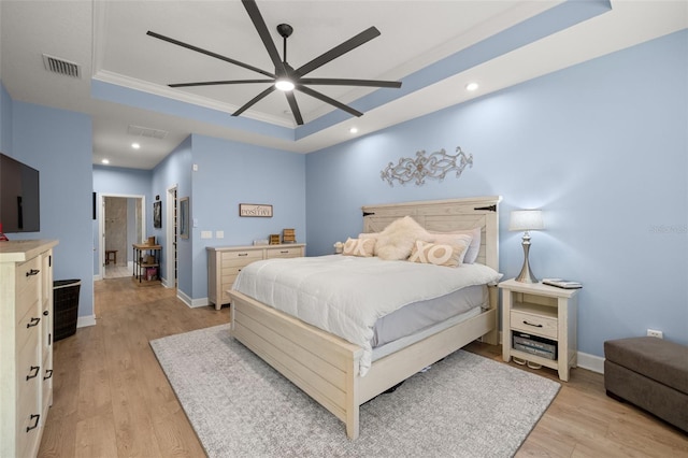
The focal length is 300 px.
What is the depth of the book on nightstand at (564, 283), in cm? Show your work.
Edge pixels: (541, 280), (582, 287)
Physical span ≈ 35.4 cm
Span in the image = √((582 - 541)² + (287 - 280)²) = 42 px
Depth = focal length · physical span / span in the image = 300 · 35.4 / 42 = 252.9 cm
